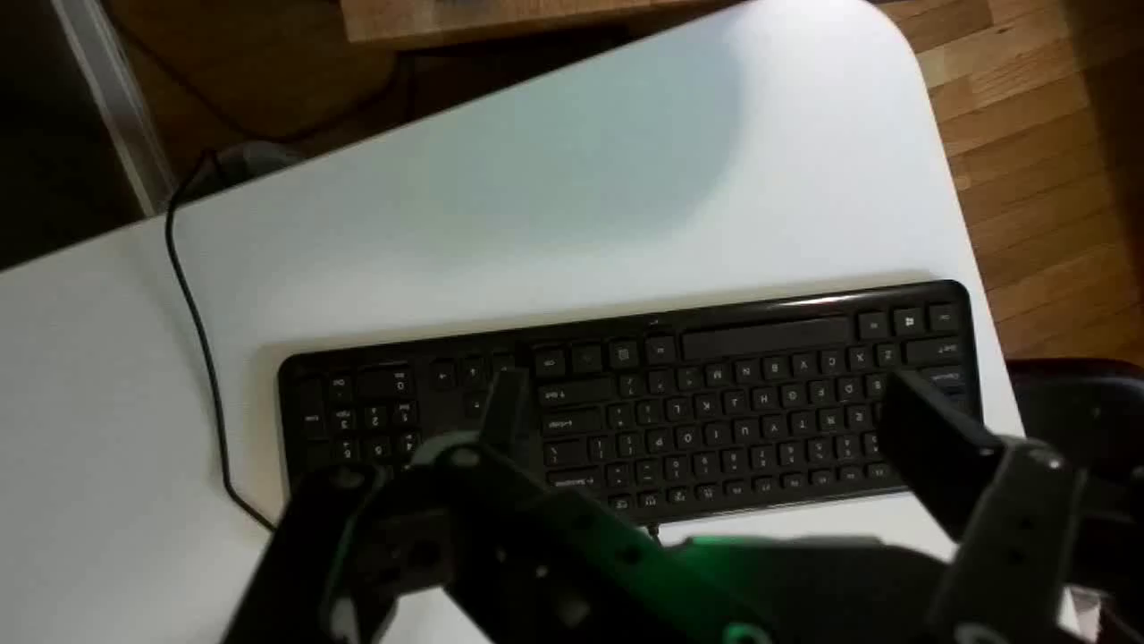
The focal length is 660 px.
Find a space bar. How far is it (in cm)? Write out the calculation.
Position in the image: (800, 334)
Endpoints: (683, 347), (850, 328)
Apparent size = sqrt((850 - 683)^2 + (347 - 328)^2) = 168 px
Actual size ≈ 11.0 cm
Distance = focal length * actual size / apparent size = 660 * 11.0 / 168 = 43.2 cm
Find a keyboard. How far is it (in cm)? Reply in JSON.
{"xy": [709, 405], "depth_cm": 42.3}
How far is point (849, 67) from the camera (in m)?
0.42
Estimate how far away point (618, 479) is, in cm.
42.1
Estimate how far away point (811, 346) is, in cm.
42.6
